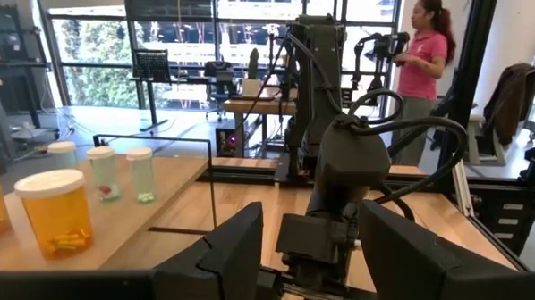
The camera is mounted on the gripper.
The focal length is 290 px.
From the camera's point of view, which way should the gripper move to get away from the bottle at [99, 154], left or right? -> right
Suppose the white cap at [52, 183] moved straight down the image without any sideways drift. Would it end up in the right half of the frame? -> no
